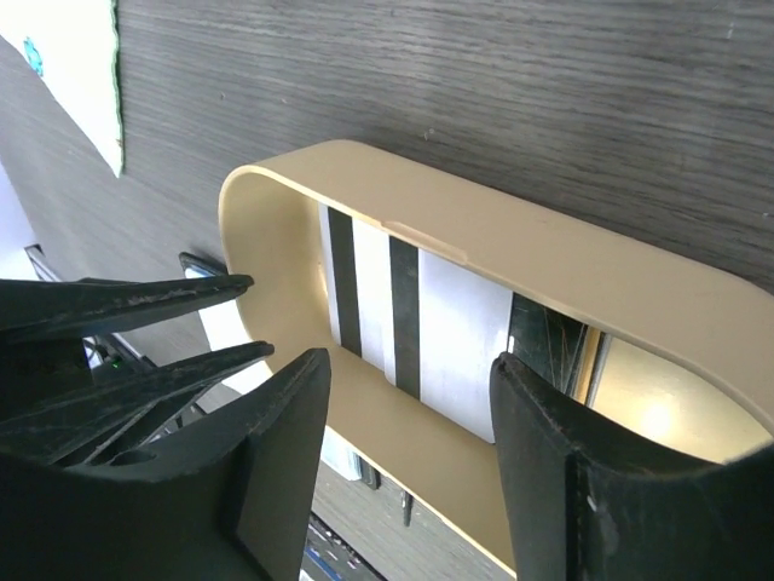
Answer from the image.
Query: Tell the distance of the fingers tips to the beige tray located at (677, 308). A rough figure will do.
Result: 7 centimeters
